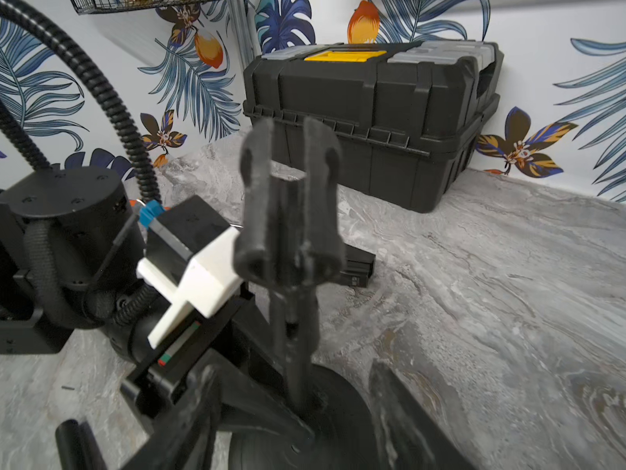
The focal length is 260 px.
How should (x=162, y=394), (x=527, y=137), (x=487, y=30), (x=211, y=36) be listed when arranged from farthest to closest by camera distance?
(x=211, y=36) → (x=527, y=137) → (x=487, y=30) → (x=162, y=394)

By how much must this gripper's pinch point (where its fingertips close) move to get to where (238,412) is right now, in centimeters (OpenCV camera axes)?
(-4.3, 5.5, 6.9)

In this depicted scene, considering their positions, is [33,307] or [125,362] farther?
[125,362]

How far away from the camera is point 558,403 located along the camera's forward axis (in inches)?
8.90

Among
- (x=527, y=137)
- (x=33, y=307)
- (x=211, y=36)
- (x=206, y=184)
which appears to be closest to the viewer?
(x=33, y=307)

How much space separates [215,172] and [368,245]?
15.39 inches

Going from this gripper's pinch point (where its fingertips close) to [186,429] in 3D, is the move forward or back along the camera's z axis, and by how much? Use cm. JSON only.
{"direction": "back", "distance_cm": 3.2}

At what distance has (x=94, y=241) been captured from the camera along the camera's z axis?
16.5 cm

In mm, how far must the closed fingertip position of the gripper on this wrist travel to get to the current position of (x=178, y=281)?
77

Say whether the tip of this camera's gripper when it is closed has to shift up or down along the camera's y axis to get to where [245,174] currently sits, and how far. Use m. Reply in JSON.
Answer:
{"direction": "up", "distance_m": 0.067}

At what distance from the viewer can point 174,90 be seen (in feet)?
2.18

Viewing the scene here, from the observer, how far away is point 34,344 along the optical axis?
0.581 feet

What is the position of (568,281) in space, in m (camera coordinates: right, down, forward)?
(0.284, 0.048, 0.311)

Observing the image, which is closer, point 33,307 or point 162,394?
point 162,394

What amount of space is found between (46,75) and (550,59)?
869 mm

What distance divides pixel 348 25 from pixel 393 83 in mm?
313

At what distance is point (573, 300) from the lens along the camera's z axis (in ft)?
0.96

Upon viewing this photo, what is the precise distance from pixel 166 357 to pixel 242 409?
5.3 cm

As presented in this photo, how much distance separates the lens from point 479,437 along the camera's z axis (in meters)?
0.21

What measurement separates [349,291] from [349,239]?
0.09 m

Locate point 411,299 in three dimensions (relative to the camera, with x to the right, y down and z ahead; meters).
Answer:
(0.110, 0.068, 0.306)

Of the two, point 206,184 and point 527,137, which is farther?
point 206,184

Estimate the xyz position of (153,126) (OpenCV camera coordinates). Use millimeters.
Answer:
(-418, -263, 656)

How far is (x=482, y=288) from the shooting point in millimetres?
311

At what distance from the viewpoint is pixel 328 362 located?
258mm

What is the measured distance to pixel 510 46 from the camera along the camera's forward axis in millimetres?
407

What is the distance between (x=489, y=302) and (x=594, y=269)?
0.14m
